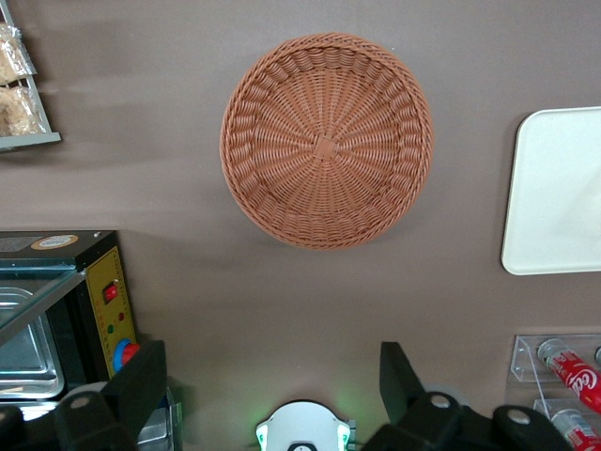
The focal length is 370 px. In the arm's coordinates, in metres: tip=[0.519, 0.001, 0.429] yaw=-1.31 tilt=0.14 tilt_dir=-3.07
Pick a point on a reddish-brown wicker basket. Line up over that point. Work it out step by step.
Reddish-brown wicker basket: pixel (326, 129)
Spot straight below the gripper: (300, 182)
Offset right in the image ≈ 0.039 m
Offset up in the image ≈ 0.080 m
Image right, in the arm's axes = (cos(yaw), sin(yaw)) = (cos(-1.31), sin(-1.31)) = (0.258, -0.966)
Image up, in the arm's axes = (-sin(yaw), cos(yaw)) = (0.966, 0.258)
Move = offset right · image right + offset up · image up = 0.039 · (0.258, -0.966) + 0.080 · (0.966, 0.258) = (0.087, -0.017) m
Target = tip + move = (0.519, 0.001) + (0.087, -0.017) = (0.606, -0.016) m
Length of the move = √(0.087² + (-0.017)²) = 0.089 m
Lined up before moving (within 0.02 m)? 0.089 ≥ 0.02, so no
